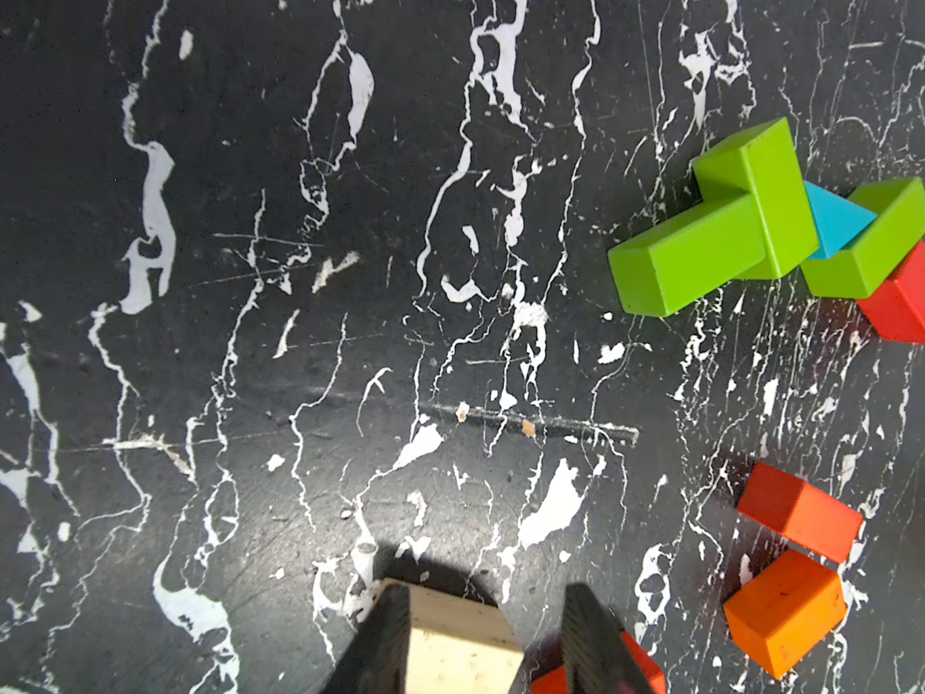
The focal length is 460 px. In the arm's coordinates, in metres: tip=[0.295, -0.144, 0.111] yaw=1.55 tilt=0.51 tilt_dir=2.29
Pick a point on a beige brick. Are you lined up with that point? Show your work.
Beige brick: at (458, 651)
Going straight down, the gripper lands at: (399, 454)
Offset right in the picture ≈ 0.015 m
Offset up in the picture ≈ -0.067 m
Picture right, in the arm's axes = (cos(yaw), sin(yaw)) = (cos(1.55), sin(1.55)) = (0.021, 1.000)
Picture up, in the arm's axes = (-sin(yaw), cos(yaw)) = (-1.000, 0.021)
Move = offset right × picture right + offset up × picture up = 0.015 × (0.021, 1.000) + (-0.067) × (-1.000, 0.021) = (0.067, 0.014) m
Target = tip + move = (0.295, -0.144) + (0.067, 0.014) = (0.362, -0.130) m
Length of the move = √(0.067² + 0.014²) = 0.068 m
Lined up (within 0.02 m)? 0.068 ≥ 0.02, so no
